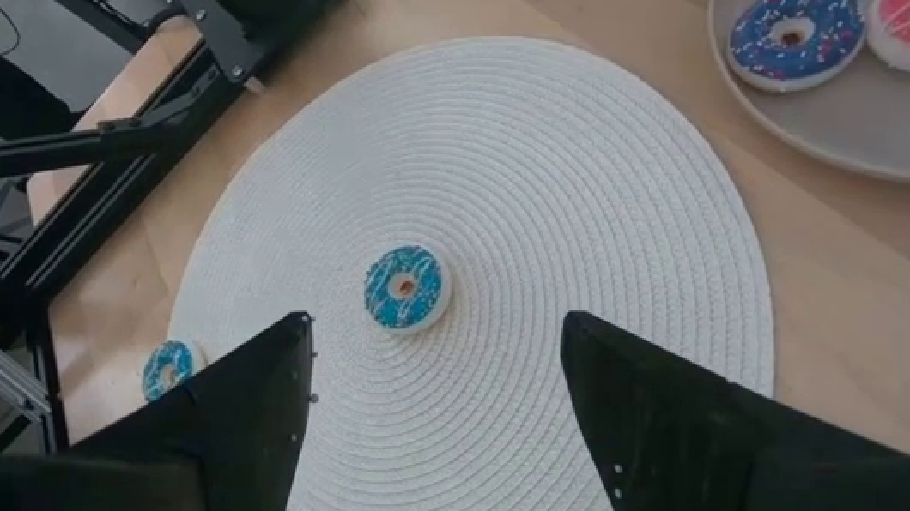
How far are the gripper fingertips from the small teal donut at column 406, row 288? Reply in plain English. Answer: About 19.0 centimeters from the small teal donut at column 406, row 288.
